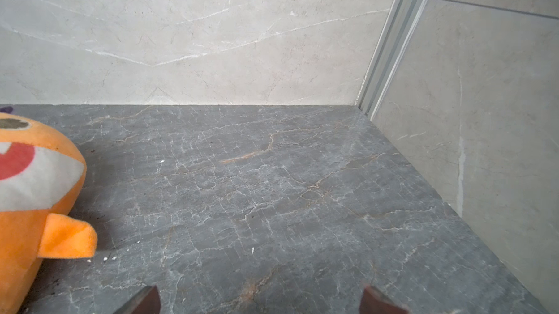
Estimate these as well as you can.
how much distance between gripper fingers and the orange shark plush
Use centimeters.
20.3 centimeters
